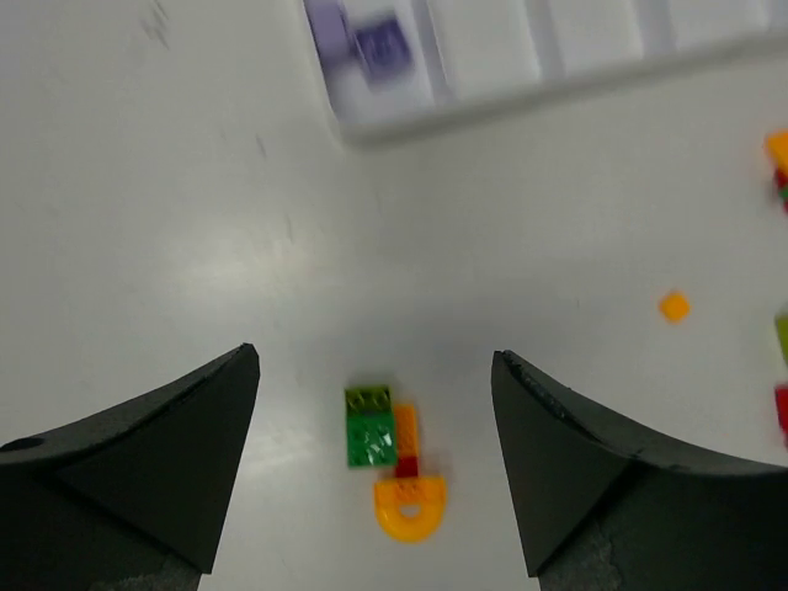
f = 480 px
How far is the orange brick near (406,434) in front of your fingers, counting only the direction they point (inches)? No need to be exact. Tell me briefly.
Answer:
2 in in the pointing direction.
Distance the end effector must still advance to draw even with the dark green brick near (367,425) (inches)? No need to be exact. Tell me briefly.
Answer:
About 2 in along the axis.
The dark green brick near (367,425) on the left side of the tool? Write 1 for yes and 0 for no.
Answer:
1
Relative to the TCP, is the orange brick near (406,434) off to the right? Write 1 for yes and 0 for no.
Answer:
1
